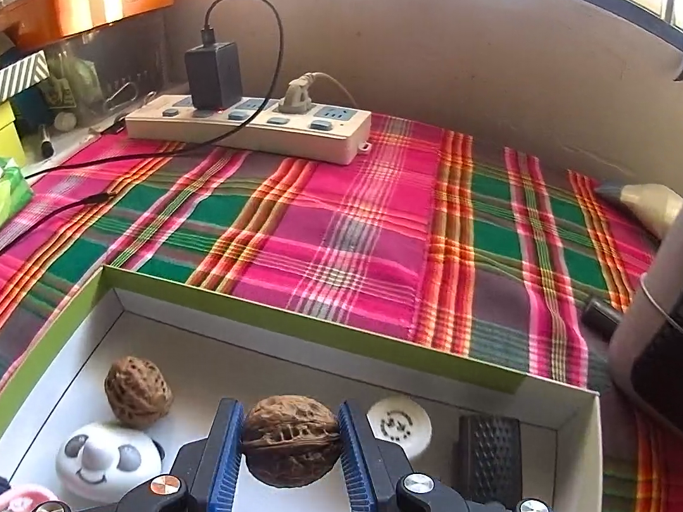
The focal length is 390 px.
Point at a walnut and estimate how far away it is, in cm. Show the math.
Location: (290, 443)
Edges: (291, 395), (291, 487)
Span in pixels = 487 - 395 = 92 px
Real span ≈ 2.7 cm
Distance = focal length * real span / span in pixels = 390 * 2.7 / 92 = 11.4 cm
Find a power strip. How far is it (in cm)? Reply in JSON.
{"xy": [329, 131], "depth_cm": 29.4}
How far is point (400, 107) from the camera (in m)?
0.41
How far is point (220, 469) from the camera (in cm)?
8.7
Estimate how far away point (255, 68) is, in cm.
45.7
